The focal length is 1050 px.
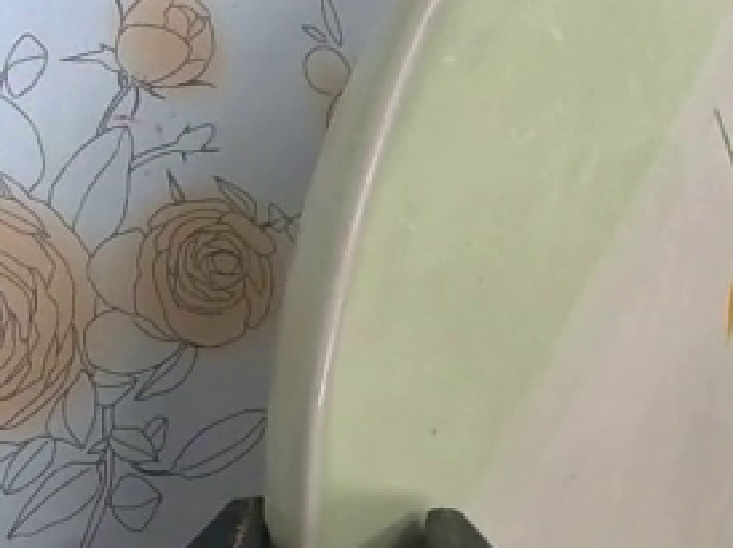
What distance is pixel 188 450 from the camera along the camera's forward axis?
182 millimetres

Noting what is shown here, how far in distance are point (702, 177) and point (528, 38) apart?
6.5 centimetres

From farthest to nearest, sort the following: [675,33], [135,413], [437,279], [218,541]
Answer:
[675,33], [135,413], [437,279], [218,541]

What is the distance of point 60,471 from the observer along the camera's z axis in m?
0.169

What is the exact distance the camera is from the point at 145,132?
180 mm

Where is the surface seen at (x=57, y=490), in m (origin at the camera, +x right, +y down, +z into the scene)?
(-0.051, 0.035, 0.168)

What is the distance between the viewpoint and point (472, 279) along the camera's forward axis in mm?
162

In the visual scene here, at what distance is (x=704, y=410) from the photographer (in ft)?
0.736

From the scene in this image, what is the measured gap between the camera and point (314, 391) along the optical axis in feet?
0.394

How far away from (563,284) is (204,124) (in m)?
0.068

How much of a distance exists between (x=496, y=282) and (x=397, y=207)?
0.029 meters

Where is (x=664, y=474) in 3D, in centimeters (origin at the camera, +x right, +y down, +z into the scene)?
(6.2, 4.2, 21.5)

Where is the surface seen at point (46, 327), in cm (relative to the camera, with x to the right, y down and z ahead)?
(-5.2, 0.9, 16.9)

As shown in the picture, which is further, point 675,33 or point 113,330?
point 675,33

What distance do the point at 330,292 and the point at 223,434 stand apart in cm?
7.4

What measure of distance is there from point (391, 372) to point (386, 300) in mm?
10

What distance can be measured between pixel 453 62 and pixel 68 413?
0.270 ft

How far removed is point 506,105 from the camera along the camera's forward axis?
0.164m

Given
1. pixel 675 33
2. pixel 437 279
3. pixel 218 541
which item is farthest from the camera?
pixel 675 33

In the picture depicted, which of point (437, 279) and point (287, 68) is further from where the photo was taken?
point (287, 68)

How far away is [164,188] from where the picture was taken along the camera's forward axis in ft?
0.596

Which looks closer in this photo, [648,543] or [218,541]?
[218,541]

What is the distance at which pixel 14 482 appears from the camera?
16.5cm
